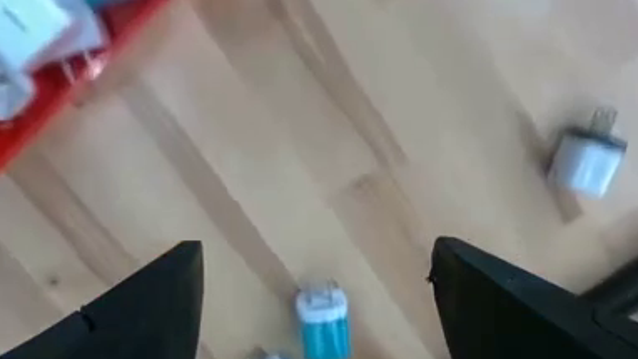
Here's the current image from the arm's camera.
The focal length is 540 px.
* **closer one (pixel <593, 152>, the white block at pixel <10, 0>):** The white block at pixel <10, 0>.
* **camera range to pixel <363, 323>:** 358 mm.
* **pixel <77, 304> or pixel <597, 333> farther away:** Pixel <77, 304>.
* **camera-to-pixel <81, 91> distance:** 305 mm.
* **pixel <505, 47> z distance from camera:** 333 mm.
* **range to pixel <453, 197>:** 349 mm.
